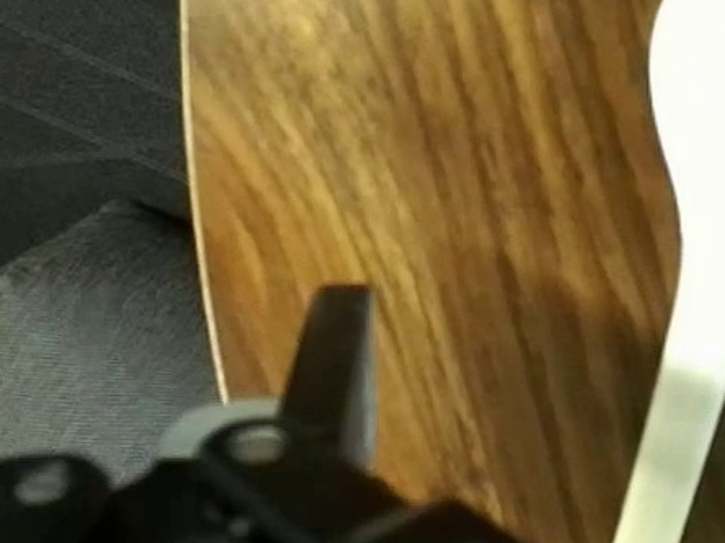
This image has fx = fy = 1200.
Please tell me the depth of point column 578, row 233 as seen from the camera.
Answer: 8.0in.
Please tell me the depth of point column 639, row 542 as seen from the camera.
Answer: 8.4in.
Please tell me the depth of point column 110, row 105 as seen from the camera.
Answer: 51.0in.
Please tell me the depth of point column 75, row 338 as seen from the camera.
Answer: 39.0in.
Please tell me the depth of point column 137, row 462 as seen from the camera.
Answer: 38.7in.
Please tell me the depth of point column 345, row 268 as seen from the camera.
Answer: 8.3in.
